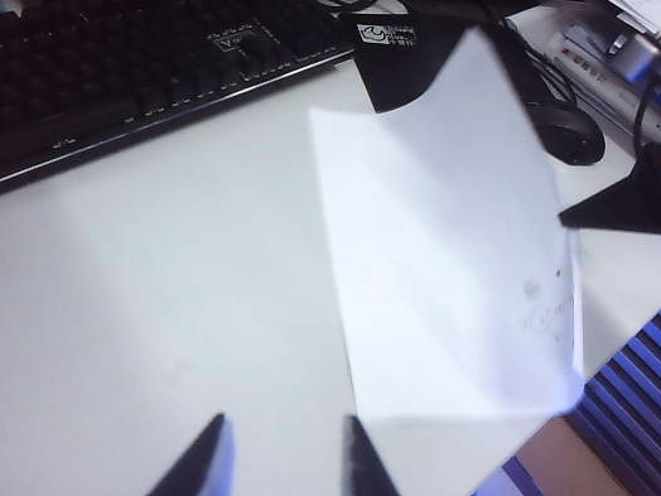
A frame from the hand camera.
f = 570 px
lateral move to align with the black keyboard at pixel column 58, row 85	19 cm to the left.
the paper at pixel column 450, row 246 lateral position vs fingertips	9 cm to the right.
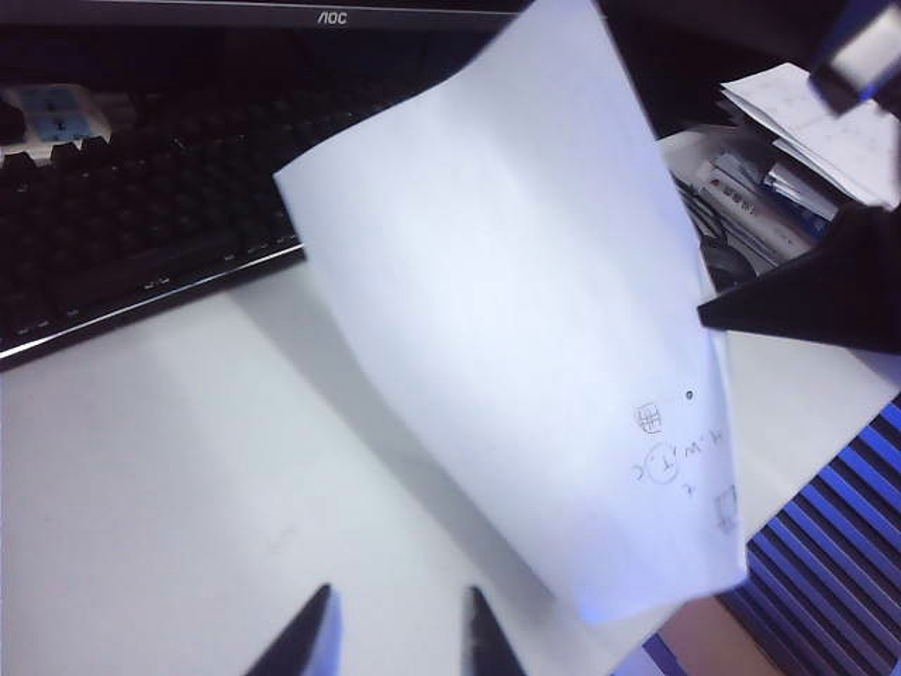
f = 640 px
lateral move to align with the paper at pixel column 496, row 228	2 cm to the right.
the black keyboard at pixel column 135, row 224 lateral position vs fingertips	20 cm to the left.
